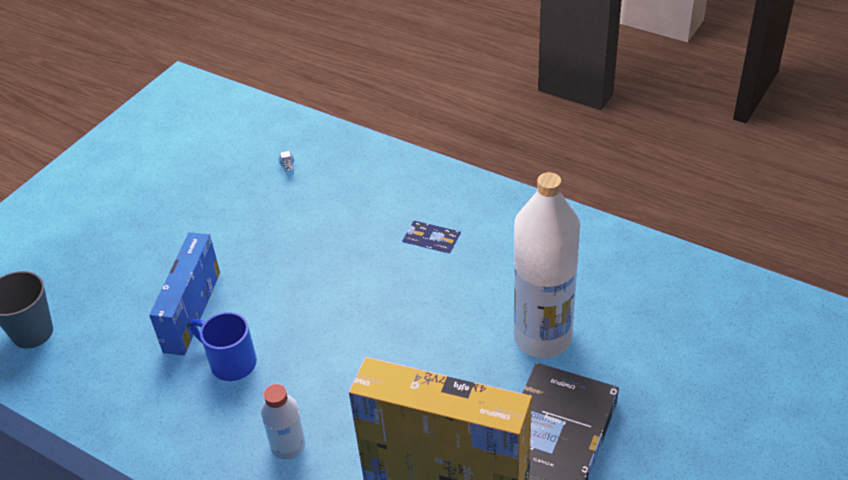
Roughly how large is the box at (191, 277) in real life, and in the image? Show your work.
Actual span ≈ 19.0 cm
Edge pixels: (161, 348), (209, 235)
Span in pixels = √((209 − 161)² + (348 − 235)²) = 123 px
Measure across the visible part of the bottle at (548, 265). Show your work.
Actual span ≈ 8.6 cm
Edge pixels: (514, 264), (577, 266)
Span in pixels = √((577 − 514)² + (266 − 264)²) = 63 px
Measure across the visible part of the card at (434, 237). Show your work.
Actual span ≈ 8.3 cm
Edge pixels: (407, 231), (455, 242)
Span in pixels = √((455 − 407)² + (242 − 231)²) = 49 px
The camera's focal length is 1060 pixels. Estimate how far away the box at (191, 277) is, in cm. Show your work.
Depth = focal length × actual span ÷ span in pixels = 1060 × 19.0 ÷ 123 = 163.7 cm
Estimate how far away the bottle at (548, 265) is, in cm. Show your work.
Depth = focal length × actual span ÷ span in pixels = 1060 × 8.6 ÷ 63 = 144.7 cm
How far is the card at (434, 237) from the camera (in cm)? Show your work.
Depth = focal length × actual span ÷ span in pixels = 1060 × 8.3 ÷ 49 = 179.6 cm
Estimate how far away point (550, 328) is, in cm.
151.6
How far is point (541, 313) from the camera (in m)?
1.494
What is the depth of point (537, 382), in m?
1.488
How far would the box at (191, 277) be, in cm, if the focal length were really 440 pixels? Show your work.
Depth = focal length × actual span ÷ span in pixels = 440 × 19.0 ÷ 123 = 68.0 cm
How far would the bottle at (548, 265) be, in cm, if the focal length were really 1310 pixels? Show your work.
Depth = focal length × actual span ÷ span in pixels = 1310 × 8.6 ÷ 63 = 178.8 cm
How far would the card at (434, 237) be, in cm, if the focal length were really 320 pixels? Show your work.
Depth = focal length × actual span ÷ span in pixels = 320 × 8.3 ÷ 49 = 54.2 cm
